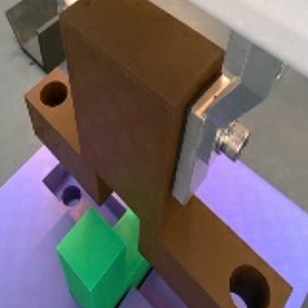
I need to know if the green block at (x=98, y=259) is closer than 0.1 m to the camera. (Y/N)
N

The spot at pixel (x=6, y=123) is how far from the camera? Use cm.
35.7 cm

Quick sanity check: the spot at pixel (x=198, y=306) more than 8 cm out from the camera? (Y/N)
Y

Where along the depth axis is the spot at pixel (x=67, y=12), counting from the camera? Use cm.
13.3 cm

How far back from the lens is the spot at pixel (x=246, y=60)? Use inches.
3.9 in

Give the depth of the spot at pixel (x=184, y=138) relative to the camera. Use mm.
125 mm

